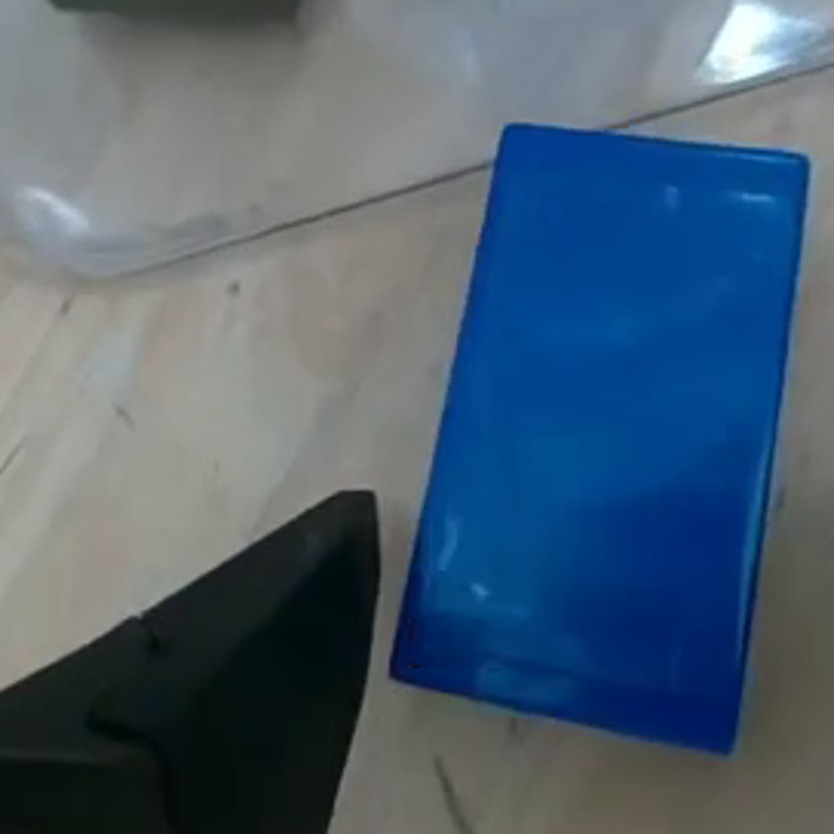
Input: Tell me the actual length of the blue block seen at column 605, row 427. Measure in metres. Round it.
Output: About 0.06 metres, I think.
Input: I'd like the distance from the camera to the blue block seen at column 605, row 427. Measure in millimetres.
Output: It's 103 millimetres away.
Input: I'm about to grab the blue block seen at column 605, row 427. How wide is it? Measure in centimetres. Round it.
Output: The blue block seen at column 605, row 427: about 3 centimetres.
